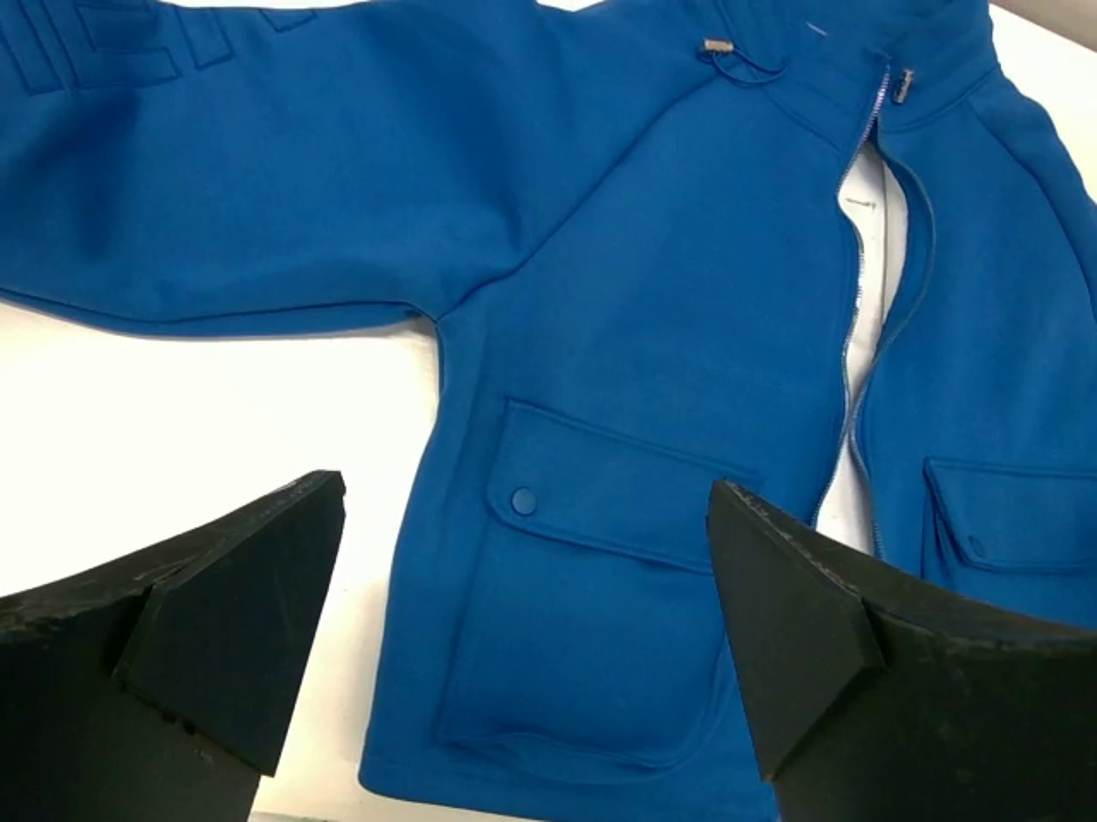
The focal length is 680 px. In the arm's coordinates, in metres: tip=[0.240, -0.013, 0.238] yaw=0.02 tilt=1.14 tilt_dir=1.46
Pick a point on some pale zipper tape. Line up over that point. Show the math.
Pale zipper tape: at (859, 266)
Where the gripper would land: (425, 541)
Offset right in the image ≈ 0.280 m
Offset up in the image ≈ 0.189 m
Image right, in the arm's axes = (cos(yaw), sin(yaw)) = (cos(0.02), sin(0.02)) = (1.000, 0.020)
Image up, in the arm's axes = (-sin(yaw), cos(yaw)) = (-0.020, 1.000)
Move = offset right × image right + offset up × image up = 0.280 × (1.000, 0.020) + 0.189 × (-0.020, 1.000) = (0.276, 0.195) m
Target = tip + move = (0.240, -0.013) + (0.276, 0.195) = (0.516, 0.182) m
Length of the move = √(0.276² + 0.195²) = 0.338 m
Lined up before moving (within 0.02 m)? 0.338 ≥ 0.02, so no
